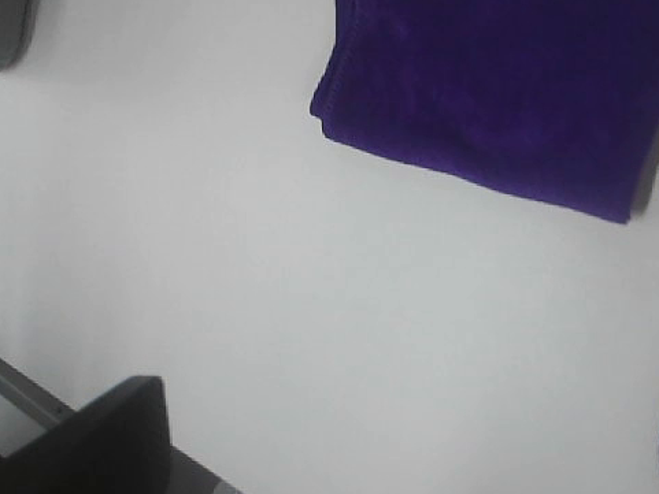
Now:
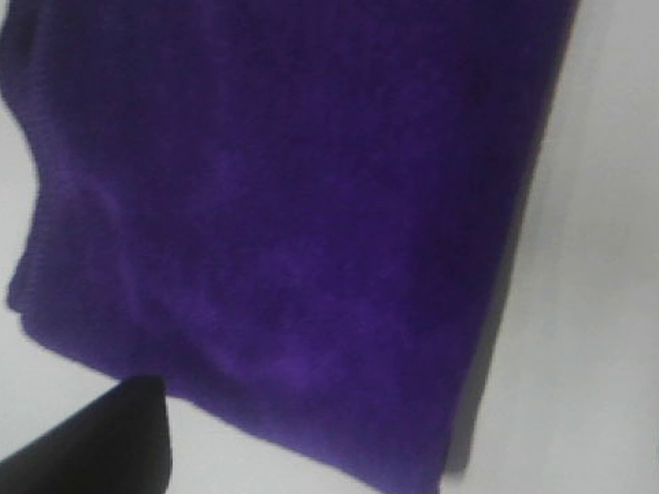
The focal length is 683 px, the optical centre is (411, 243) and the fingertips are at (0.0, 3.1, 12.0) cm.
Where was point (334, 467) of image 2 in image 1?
[554, 203]
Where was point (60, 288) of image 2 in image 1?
[353, 95]
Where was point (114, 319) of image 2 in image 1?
[392, 115]
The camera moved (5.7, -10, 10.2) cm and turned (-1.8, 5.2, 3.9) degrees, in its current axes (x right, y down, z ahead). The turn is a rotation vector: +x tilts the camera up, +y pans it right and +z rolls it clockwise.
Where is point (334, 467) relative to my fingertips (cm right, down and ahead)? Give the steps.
Same point in image 1: (554, 203)
Lens distortion: small
Corrected for the turn = (554, 203) rotated by (1.8, -5.2, -3.9) degrees = (487, 175)
Parallax in y = 175 − 467 = -292 px
Pixels from centre = 175 − 243 = -68 px
Depth = (focal length × move down − pixels from centre × move ahead) / parallax = (683 × (-10) − (-68) × 10.2) / (-292) = (-6830 − (-693.6)) / (-292) = -6136.4 / (-292) = 21.0 cm
Right of the camera = (x − centre x) × depth / focal length = (334 − 411) × 21.0 / 683 = -2.4 cm
Down from the camera = (y − centre y) × depth / focal length = (467 − 243) × 21.0 / 683 = 6.9 cm
Offset = (right, down, depth) − fingertips = (-2.4, 6.9, 21.0) − (0.0, 3.1, 12.0) = (-2.4, 3.8, 9.0) cm
Between the fingers? no
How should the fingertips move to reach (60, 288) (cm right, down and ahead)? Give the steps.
Same point in image 1: (353, 95)
Lens distortion: small
Corrected for the turn = (353, 95) rotated by (1.8, -5.2, -3.9) degrees = (278, 77)
Parallax in x = 278 − 60 = 218 px
Pixels from centre = 278 − 411 = -133 px
Depth = (focal length × move right − pixels from centre × move ahead) / parallax = (683 × 5.7 − (-133) × 10.2) / 218 = (3893.1 − (-1356.6)) / 218 = 5249.7 / 218 = 24.1 cm
Right of the camera ≈ -12.2 cm
Down from the camera ≈ 1.6 cm
Offset = (right, down, depth) − fingertips = (-12.2, 1.6, 24.1) − (0.0, 3.1, 12.0) = (-12.2, -1.5, 12.1) cm
Between the fingers? no
